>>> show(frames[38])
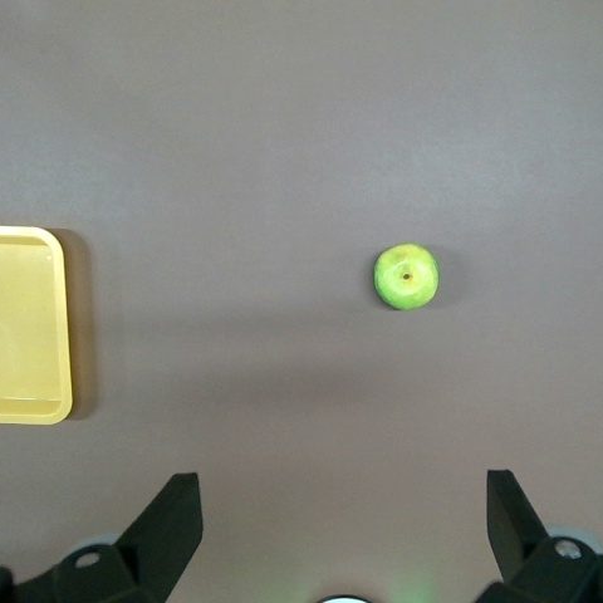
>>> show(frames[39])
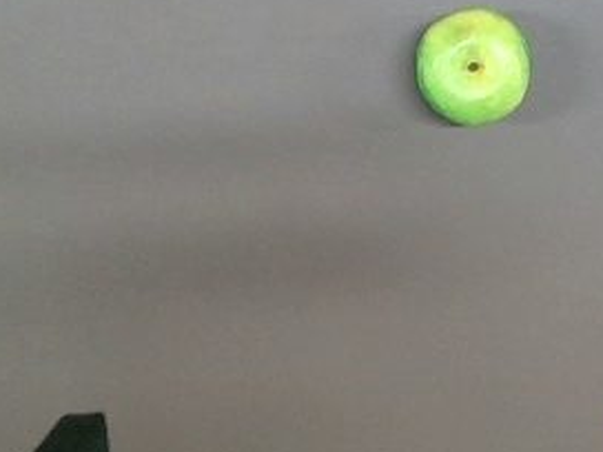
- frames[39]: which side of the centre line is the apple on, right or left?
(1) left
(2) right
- 2
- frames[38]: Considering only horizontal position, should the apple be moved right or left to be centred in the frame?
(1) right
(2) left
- 2
